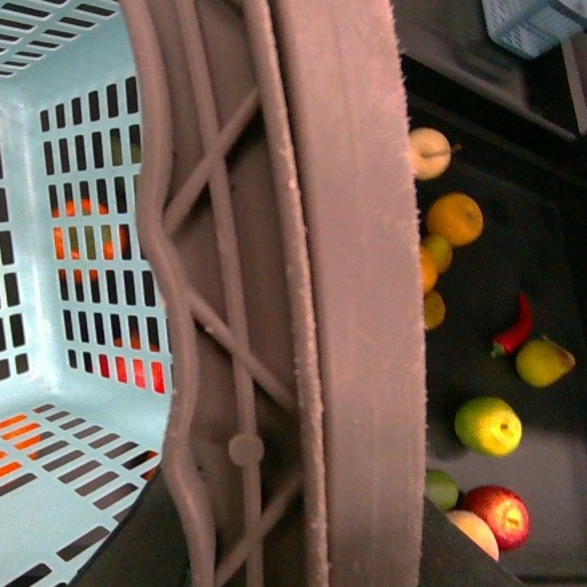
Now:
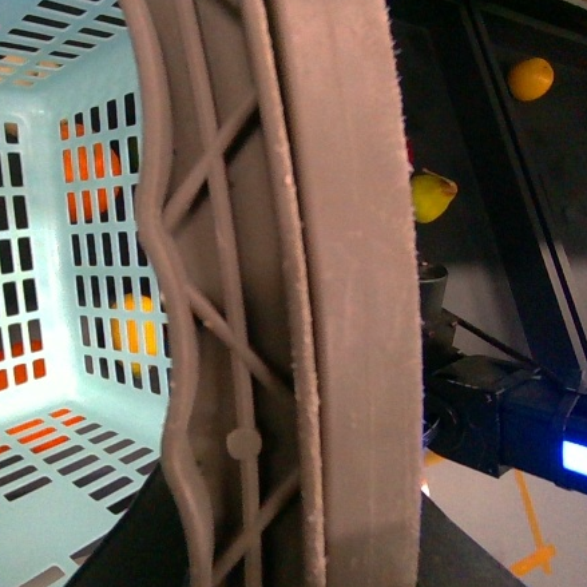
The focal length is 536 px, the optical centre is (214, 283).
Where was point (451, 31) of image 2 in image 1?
[580, 212]
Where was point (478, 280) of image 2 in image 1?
[579, 452]
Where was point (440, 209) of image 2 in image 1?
[553, 376]
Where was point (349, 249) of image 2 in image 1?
moved
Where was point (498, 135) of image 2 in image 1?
out of view
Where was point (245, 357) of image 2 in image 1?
moved
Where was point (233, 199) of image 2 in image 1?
moved
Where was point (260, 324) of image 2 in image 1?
moved
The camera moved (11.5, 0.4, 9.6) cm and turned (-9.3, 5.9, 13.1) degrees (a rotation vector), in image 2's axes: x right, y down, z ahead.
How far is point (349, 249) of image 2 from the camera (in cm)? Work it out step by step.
In image 1: it moved, so can't triangulate
Depth ≈ 6.5 cm
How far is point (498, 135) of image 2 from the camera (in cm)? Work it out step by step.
In image 1: out of view, so can't triangulate
Depth ≈ 94.0 cm
